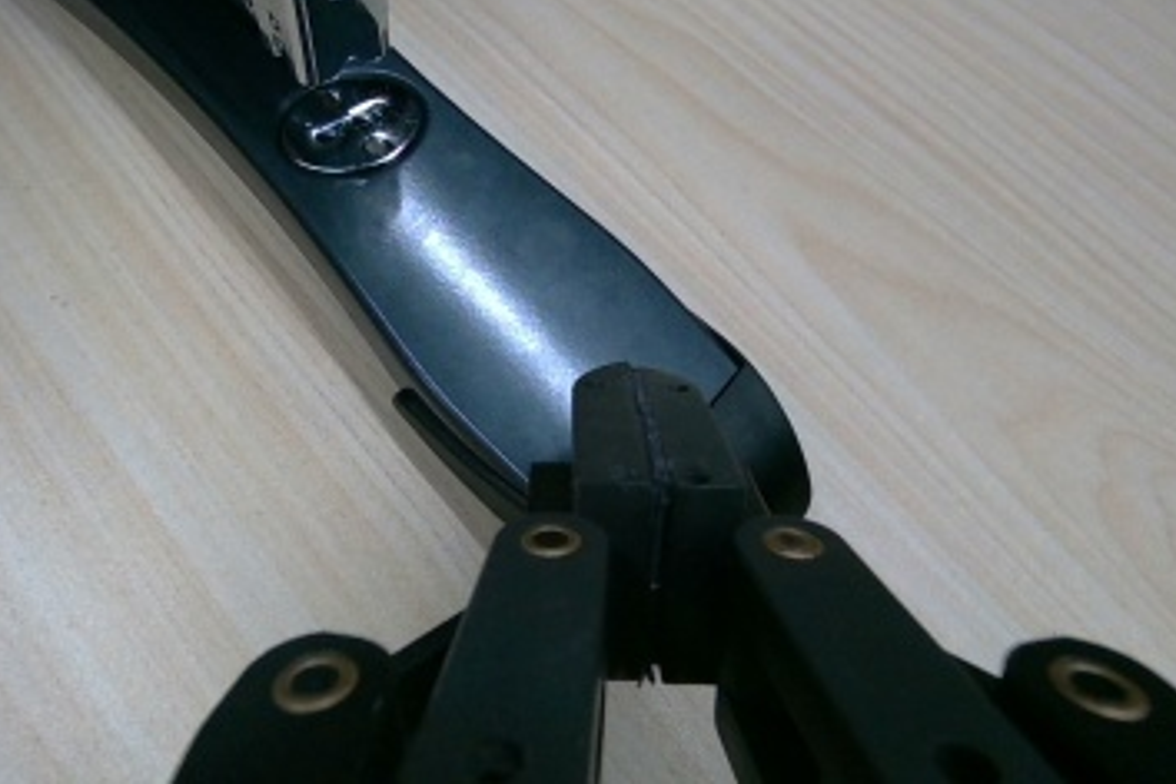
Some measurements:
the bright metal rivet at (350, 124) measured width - 2.7 centimetres
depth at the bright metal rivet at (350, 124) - 13.3 centimetres
